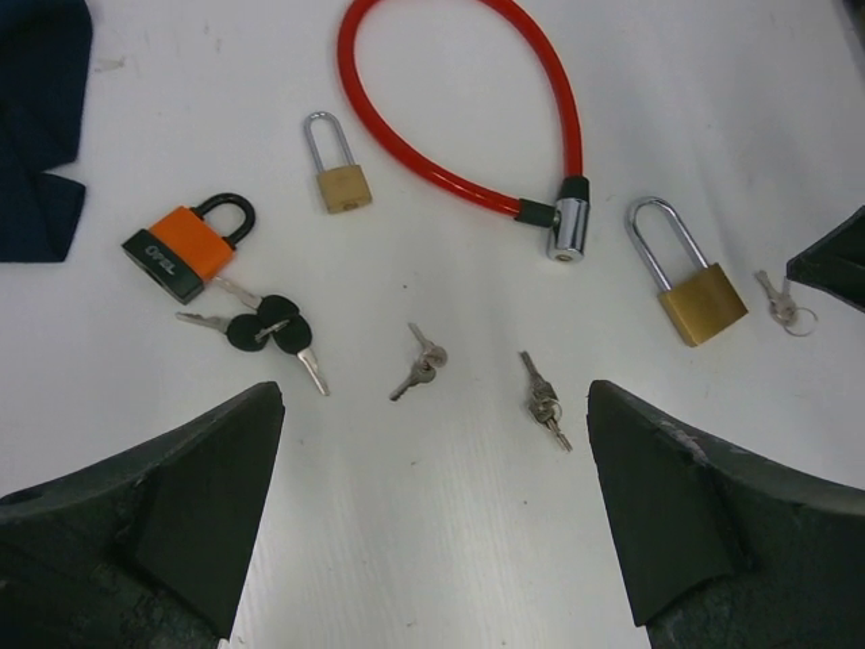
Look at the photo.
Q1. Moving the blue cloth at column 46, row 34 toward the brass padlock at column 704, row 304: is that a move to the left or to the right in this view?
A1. Right.

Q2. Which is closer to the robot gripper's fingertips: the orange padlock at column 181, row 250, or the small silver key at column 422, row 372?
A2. The small silver key.

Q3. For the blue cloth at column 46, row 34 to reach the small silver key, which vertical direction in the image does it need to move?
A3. Down.

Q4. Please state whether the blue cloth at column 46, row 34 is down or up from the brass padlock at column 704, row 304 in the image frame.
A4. Up.

